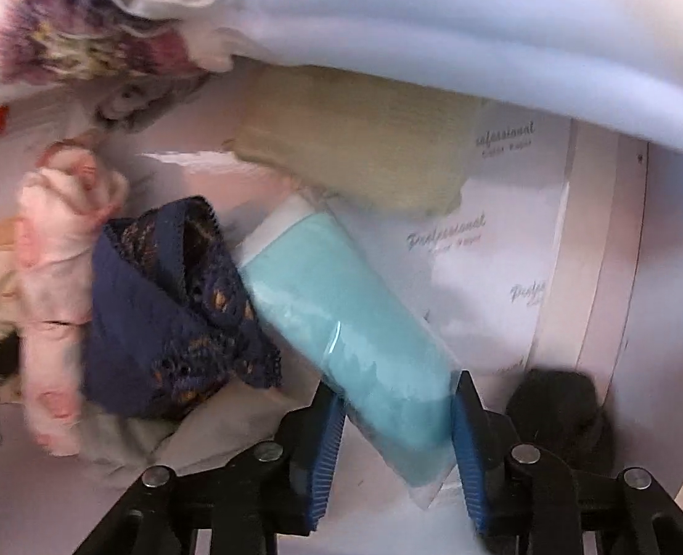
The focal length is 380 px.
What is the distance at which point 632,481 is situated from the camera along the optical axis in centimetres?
5.2

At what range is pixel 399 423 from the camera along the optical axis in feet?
0.342

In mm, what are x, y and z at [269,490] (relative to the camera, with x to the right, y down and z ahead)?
(-16, 42, 67)

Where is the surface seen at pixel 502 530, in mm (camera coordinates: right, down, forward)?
(30, 51, 58)

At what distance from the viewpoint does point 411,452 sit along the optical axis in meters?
0.105

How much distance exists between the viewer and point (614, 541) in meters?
0.046

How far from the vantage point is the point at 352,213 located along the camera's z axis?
0.525ft

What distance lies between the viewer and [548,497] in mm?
54

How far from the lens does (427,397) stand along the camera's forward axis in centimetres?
10.5

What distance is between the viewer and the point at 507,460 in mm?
68

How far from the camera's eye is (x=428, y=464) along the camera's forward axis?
0.106 m

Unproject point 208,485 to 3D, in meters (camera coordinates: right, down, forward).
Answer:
(-0.029, 0.042, 0.066)
